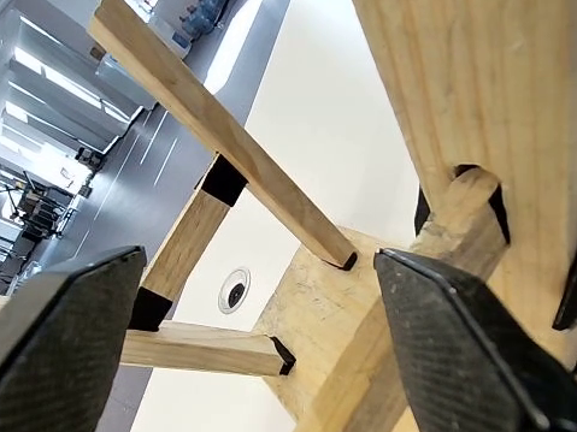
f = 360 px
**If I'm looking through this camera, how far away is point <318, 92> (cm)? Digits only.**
46.1

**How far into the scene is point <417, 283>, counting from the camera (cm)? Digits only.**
7.4

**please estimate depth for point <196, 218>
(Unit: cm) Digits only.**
21.7

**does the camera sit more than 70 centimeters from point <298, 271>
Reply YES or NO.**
NO.

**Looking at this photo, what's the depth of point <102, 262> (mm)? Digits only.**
76

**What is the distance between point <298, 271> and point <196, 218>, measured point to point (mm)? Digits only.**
128

